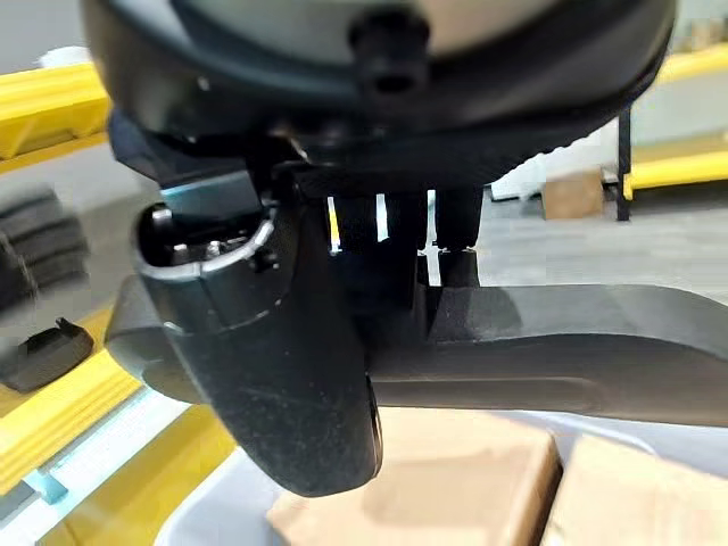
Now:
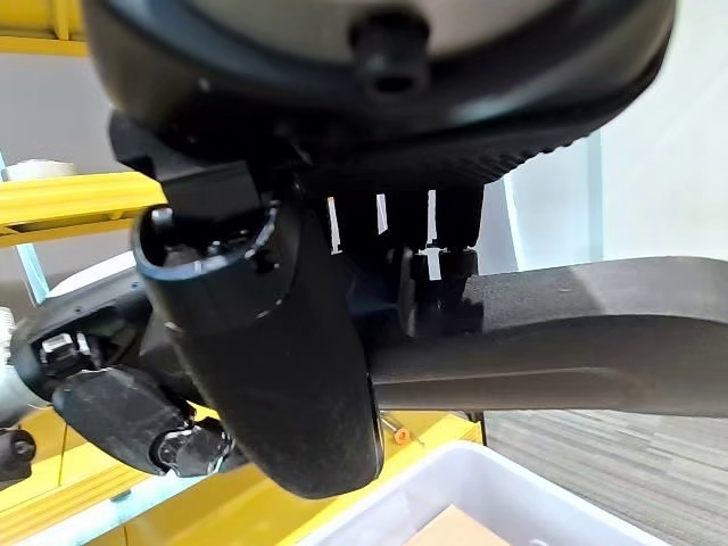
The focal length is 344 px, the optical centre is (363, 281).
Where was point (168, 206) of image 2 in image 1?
on the gripper
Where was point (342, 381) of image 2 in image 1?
on the gripper
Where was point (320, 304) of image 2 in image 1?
on the gripper
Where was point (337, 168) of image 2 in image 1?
on the gripper
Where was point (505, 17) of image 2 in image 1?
on the gripper
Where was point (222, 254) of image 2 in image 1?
on the gripper
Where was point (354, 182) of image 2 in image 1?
on the gripper
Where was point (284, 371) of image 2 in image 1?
on the gripper
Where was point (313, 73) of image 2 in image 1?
on the gripper
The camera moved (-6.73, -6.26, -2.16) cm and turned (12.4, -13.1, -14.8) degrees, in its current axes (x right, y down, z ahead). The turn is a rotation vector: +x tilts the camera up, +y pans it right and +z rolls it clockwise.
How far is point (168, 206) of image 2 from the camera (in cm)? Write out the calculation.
Same point in image 1: it moves with the camera, so can't triangulate
Depth by eye ≈ 6.5 cm
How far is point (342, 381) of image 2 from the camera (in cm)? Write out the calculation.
Same point in image 1: it moves with the camera, so can't triangulate
Depth by eye ≈ 7.8 cm
